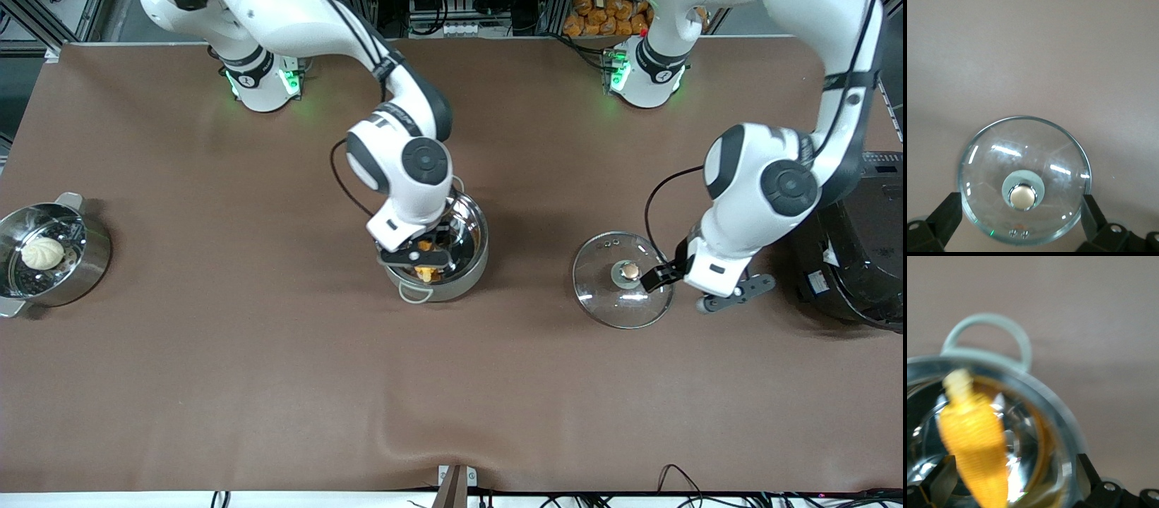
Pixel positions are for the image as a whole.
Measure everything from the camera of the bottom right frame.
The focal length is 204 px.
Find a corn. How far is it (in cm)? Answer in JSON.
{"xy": [974, 445], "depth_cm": 18.3}
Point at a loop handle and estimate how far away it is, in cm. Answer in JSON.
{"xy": [993, 329], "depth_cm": 28.1}
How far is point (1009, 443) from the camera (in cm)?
26.2
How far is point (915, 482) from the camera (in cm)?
25.1
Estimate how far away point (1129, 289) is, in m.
0.303
